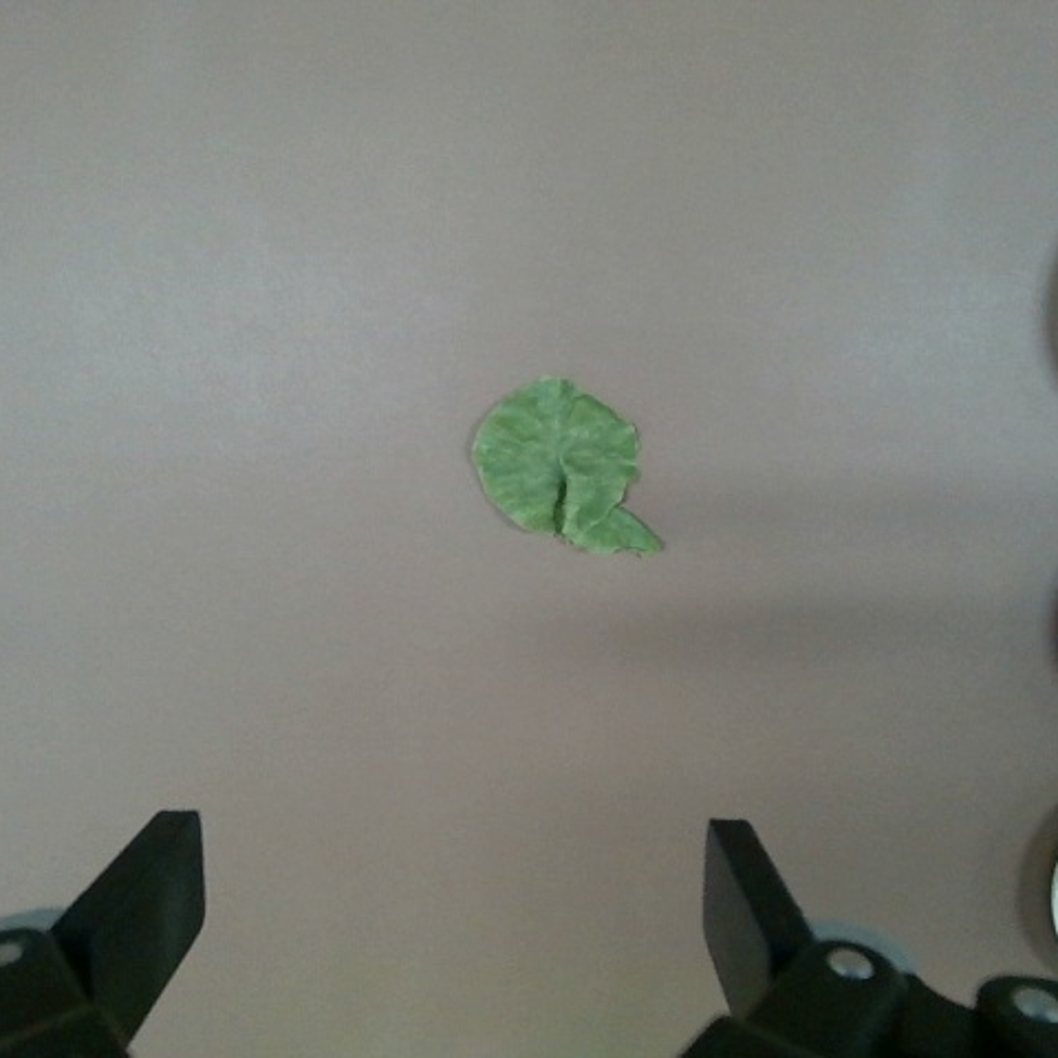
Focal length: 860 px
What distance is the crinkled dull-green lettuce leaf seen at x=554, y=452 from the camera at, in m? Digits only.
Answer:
0.603
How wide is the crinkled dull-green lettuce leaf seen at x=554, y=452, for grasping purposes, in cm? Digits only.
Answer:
10.9
